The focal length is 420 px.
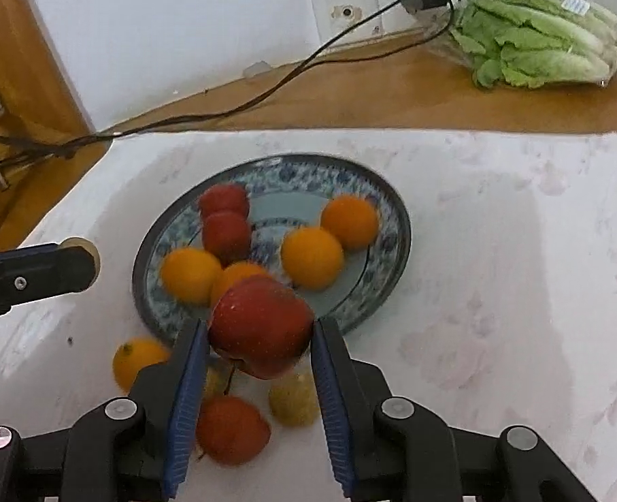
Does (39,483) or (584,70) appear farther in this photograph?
(584,70)

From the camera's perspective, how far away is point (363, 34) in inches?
19.67

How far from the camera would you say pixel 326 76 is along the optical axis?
45.6cm

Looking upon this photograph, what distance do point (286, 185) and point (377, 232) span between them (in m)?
0.092

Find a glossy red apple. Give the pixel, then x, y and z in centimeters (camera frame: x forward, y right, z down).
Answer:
[261,327], at (11.4, -1.3, 2.1)

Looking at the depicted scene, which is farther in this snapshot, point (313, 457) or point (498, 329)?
point (498, 329)

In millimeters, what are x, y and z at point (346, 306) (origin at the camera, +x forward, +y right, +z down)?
(221, 20, 29)

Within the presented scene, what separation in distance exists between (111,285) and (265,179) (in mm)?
137

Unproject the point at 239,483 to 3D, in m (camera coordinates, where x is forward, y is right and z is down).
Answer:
(0.170, -0.029, 0.107)

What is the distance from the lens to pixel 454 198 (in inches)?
10.73

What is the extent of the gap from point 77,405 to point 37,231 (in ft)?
0.705

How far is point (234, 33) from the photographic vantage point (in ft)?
1.535

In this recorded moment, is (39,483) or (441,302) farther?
(441,302)

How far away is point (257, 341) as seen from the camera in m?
0.114

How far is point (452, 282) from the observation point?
0.228m

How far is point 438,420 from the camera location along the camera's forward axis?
0.076m

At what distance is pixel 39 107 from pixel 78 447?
1.712ft

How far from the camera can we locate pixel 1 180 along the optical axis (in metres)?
0.409
